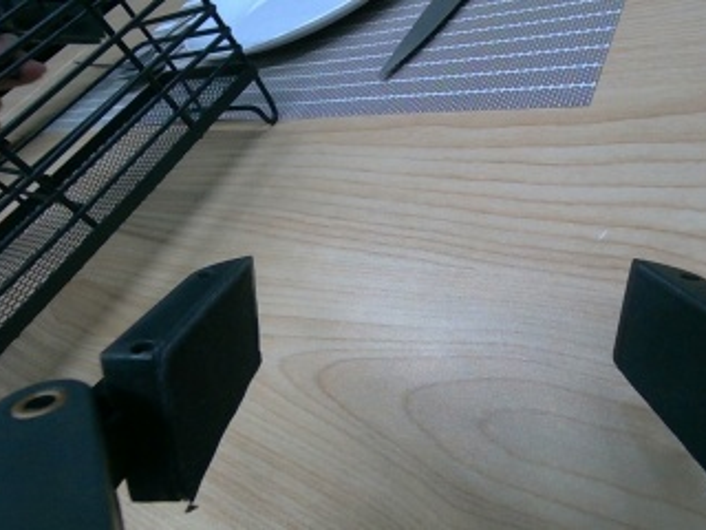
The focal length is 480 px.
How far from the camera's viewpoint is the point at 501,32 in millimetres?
222

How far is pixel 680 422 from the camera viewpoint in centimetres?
7.4

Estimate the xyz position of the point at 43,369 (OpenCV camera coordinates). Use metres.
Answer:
(-0.129, 0.044, 0.210)

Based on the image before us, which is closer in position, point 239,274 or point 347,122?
point 239,274

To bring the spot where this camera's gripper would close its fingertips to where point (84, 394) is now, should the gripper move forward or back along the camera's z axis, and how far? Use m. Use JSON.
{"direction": "back", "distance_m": 0.047}

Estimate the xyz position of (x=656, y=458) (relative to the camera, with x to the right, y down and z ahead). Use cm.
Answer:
(6.4, 4.1, 9.6)

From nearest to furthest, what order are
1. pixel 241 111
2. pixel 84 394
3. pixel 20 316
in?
pixel 84 394 < pixel 20 316 < pixel 241 111

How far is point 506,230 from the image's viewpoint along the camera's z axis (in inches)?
5.88

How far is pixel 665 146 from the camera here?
0.142m

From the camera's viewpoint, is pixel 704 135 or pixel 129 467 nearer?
pixel 129 467

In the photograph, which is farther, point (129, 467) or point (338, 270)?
point (338, 270)

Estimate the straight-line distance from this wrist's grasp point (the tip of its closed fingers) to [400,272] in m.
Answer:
0.047

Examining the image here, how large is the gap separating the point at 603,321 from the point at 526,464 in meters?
0.042

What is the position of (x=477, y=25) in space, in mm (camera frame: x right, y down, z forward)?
(63, -120, 235)

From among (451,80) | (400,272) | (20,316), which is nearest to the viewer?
(400,272)

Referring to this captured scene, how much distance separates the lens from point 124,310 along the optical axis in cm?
21.2

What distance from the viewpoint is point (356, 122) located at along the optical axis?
22.6cm

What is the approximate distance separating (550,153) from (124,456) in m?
0.151

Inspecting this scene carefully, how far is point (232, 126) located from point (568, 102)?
18.3 centimetres

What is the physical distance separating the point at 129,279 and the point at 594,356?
19.6 centimetres

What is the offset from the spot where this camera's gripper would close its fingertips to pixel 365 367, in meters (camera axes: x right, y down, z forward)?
(-0.014, 0.024, 0.030)

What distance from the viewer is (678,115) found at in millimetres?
147

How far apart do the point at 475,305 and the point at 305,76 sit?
0.197m

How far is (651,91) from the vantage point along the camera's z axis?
158mm

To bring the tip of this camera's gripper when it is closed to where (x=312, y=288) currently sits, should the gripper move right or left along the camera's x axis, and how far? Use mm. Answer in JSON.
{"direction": "left", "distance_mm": 32}

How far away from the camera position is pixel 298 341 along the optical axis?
15.9 centimetres

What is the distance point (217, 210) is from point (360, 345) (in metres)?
0.116
